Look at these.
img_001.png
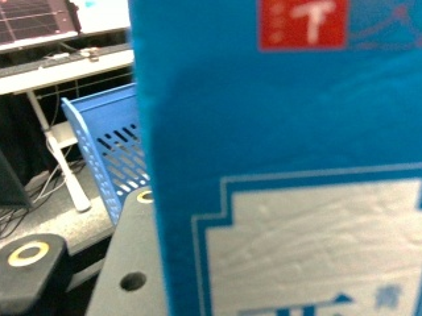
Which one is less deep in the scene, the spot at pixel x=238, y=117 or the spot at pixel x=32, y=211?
the spot at pixel x=238, y=117
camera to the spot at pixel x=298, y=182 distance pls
4.5 cm
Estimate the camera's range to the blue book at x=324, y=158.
4.4 cm
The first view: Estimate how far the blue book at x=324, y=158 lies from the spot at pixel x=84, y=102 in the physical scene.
31.7 cm
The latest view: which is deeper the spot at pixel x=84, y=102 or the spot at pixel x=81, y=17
the spot at pixel x=81, y=17
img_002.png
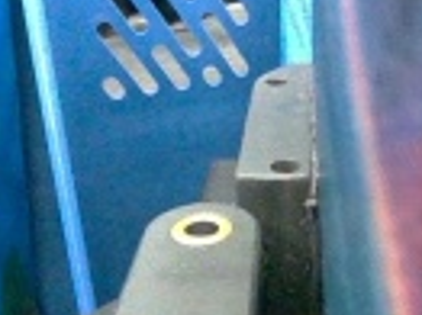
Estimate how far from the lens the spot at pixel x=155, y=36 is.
22.6 cm
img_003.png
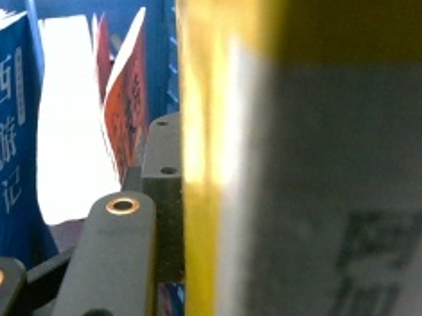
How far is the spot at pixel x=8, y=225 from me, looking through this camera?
21.8 cm
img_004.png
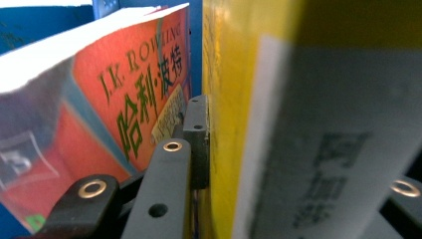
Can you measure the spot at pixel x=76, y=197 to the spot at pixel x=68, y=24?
11.7 cm
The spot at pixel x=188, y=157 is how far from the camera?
7.9 cm
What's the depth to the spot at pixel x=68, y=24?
13.1 cm
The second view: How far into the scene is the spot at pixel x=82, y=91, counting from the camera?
22.9 cm
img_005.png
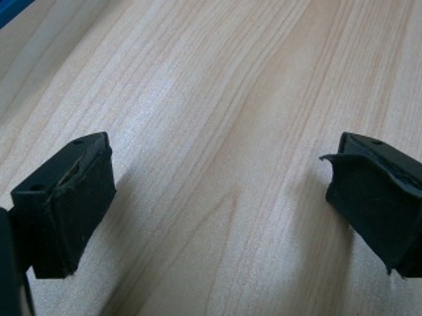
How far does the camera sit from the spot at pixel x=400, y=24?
14.0 cm
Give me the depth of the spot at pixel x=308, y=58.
12.8 cm
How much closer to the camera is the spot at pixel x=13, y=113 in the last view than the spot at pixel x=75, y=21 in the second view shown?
10.6 cm
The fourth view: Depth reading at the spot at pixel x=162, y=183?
6.7 cm
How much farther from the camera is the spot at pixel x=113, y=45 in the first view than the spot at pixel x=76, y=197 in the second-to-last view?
166.5 cm
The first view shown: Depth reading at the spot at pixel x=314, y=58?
4.0 cm
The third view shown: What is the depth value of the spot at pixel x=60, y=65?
14.6 cm
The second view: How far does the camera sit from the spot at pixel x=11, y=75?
20.8 cm
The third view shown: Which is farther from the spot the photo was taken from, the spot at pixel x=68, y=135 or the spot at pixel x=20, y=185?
the spot at pixel x=20, y=185
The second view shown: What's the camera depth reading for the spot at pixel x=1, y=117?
20.6 cm
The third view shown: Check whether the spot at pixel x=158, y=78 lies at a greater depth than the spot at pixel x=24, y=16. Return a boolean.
true
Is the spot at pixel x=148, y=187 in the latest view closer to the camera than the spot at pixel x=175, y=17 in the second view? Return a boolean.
true
